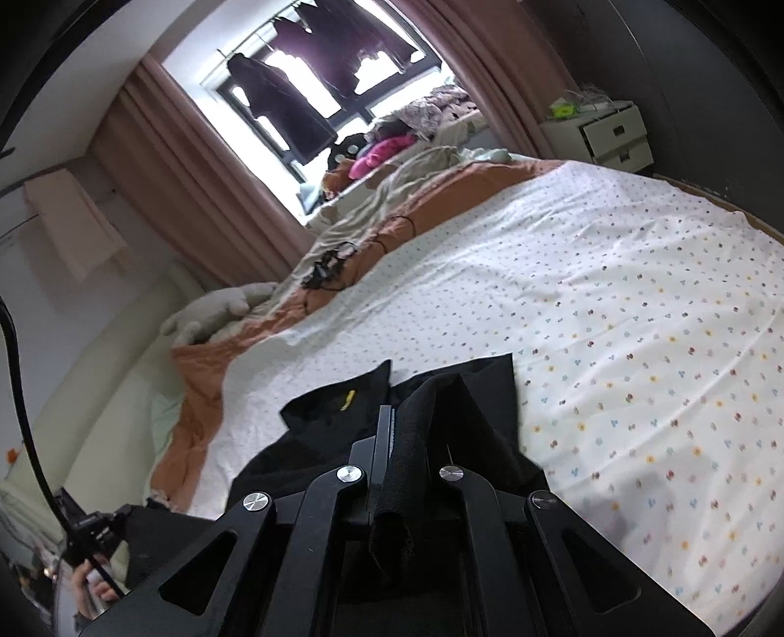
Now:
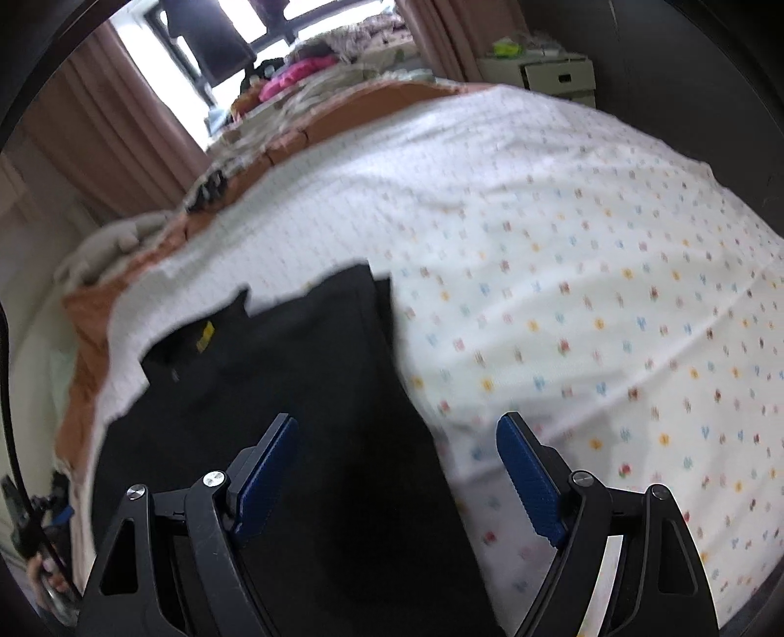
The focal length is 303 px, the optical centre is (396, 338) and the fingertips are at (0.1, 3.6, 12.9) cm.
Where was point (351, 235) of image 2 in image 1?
[472, 320]
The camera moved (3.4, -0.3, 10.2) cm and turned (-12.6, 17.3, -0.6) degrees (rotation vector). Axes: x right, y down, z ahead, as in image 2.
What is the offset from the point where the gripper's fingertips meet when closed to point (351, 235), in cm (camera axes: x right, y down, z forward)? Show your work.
Same point in image 1: (472, 320)
Lens distortion: too large to triangulate
Depth ≈ 34.0 cm
Right of the camera ≈ -5.3 cm
Down from the camera ≈ -12.1 cm
Offset = (right, down, depth) - fingertips = (-5.3, -12.1, 34.0) - (0.1, 3.6, 12.9) = (-5.4, -15.7, 21.1) cm
If I closed now, would that point be between the fingertips? no
